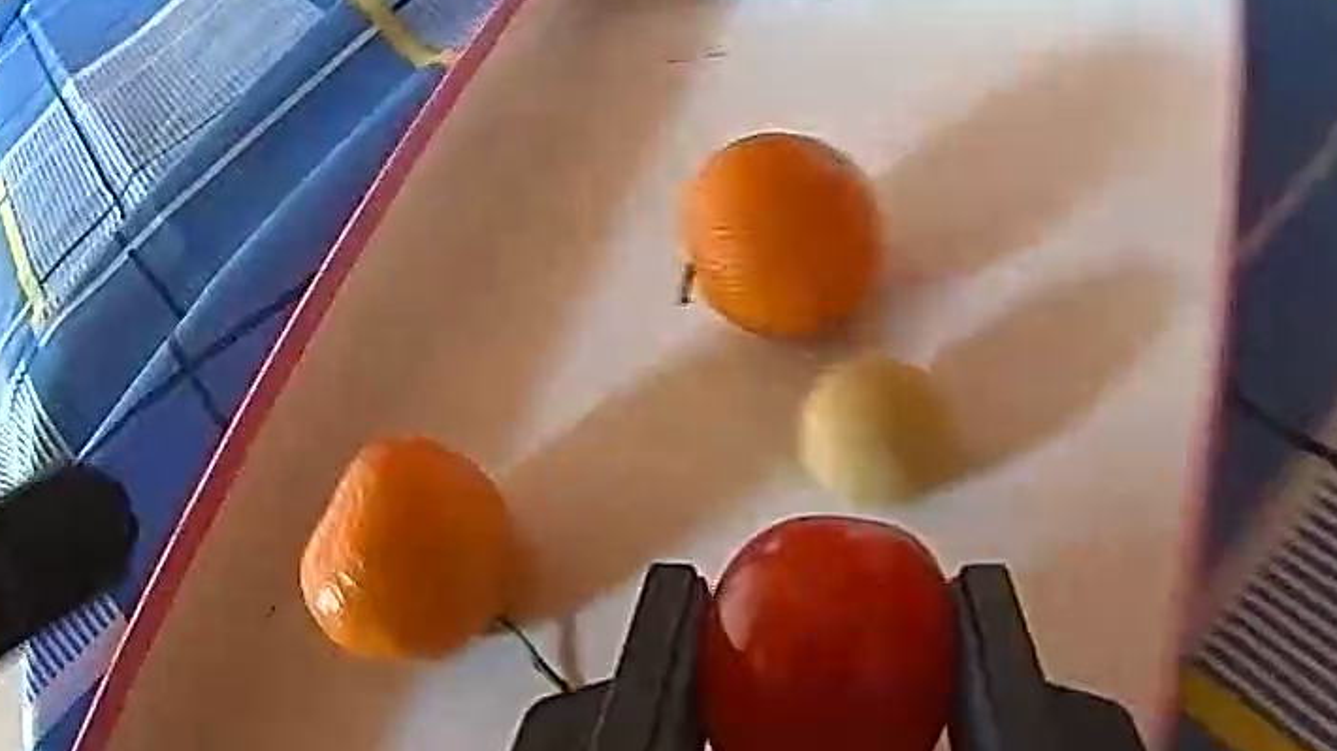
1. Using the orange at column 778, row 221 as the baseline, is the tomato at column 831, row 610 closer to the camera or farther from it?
Closer
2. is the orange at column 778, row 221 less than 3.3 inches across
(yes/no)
Yes
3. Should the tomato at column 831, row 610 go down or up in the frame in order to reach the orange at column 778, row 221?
Up
